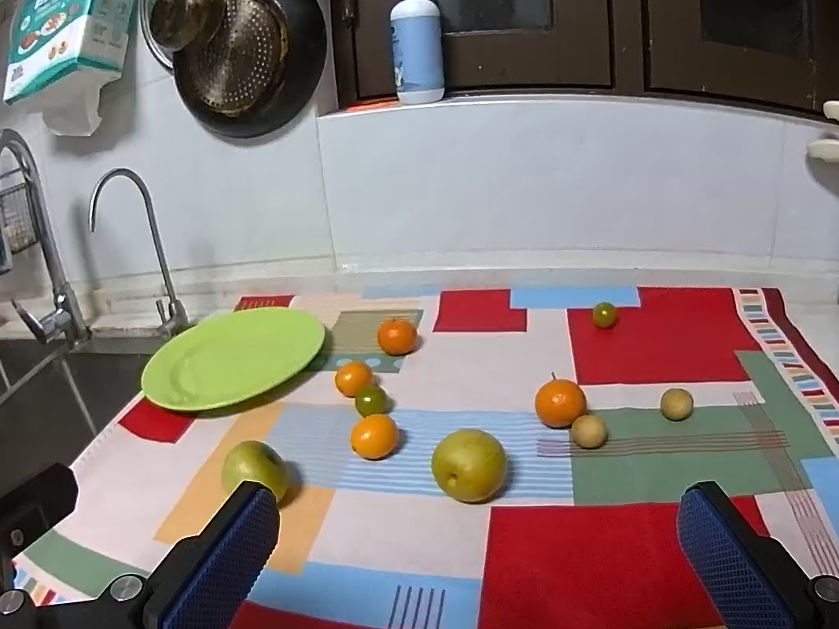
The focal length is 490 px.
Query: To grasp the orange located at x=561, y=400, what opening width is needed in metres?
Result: 0.037
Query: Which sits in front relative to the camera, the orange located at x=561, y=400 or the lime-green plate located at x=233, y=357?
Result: orange
